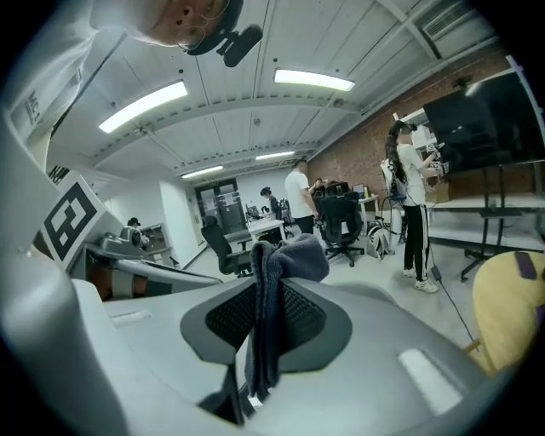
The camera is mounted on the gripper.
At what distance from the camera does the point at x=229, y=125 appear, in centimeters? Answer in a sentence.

In this image, the depth of the point at x=229, y=125 is roughly 224.8 centimeters.

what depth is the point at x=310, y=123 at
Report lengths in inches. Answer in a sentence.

The z-distance from the camera to the point at x=310, y=123 is 106.0 inches.

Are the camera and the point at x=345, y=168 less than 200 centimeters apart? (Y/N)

N

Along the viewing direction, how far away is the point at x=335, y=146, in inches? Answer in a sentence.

The z-distance from the camera to the point at x=335, y=146 is 132.9 inches.

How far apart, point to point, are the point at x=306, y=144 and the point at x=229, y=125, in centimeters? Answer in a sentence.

The segment joining the point at x=306, y=144 and the point at x=229, y=125 has a length of 270.9 centimeters.

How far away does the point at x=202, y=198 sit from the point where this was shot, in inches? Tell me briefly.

The point at x=202, y=198 is at a depth of 183.1 inches.

